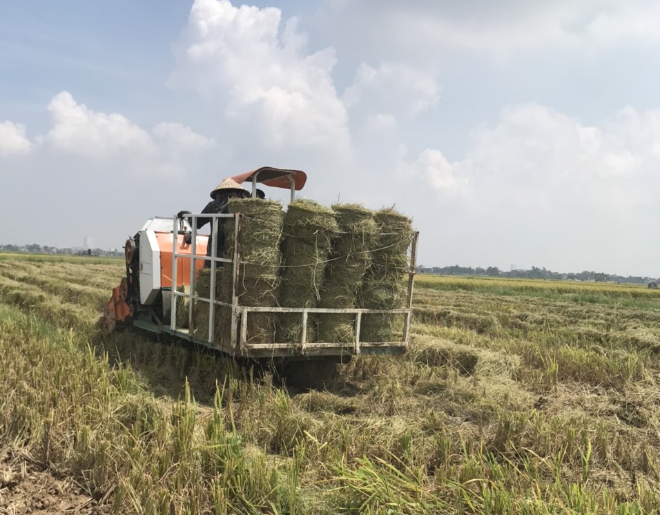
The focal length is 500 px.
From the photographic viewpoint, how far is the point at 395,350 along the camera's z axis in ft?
22.5

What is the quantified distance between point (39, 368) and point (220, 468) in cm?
315

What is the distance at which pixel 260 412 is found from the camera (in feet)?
17.3

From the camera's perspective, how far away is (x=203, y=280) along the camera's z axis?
21.1 feet

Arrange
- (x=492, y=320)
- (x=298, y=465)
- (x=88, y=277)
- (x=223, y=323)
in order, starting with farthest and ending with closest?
(x=88, y=277) → (x=492, y=320) → (x=223, y=323) → (x=298, y=465)

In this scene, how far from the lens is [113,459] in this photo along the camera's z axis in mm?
3709

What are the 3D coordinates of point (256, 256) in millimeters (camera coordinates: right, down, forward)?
(-851, -12, 5840)

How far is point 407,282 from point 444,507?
403 centimetres

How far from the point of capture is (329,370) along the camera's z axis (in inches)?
275

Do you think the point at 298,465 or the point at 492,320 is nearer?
the point at 298,465

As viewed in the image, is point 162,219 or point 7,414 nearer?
point 7,414

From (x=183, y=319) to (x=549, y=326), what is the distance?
11083mm

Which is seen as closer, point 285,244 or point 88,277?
point 285,244

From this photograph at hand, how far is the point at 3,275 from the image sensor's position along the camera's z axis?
68.6 feet

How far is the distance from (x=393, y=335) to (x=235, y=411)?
2.78m

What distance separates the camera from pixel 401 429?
15.6ft

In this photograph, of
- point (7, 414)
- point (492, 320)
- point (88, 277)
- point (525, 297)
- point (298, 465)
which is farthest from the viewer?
point (525, 297)

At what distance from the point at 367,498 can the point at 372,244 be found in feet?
12.4

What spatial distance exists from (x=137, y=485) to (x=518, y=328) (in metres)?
13.1

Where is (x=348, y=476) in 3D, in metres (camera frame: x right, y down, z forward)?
(0.12, 1.48, 3.42)

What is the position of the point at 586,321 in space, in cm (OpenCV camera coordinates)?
(784, 195, 1542)

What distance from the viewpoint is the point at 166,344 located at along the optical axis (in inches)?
316

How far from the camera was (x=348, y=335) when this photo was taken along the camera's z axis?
634 cm
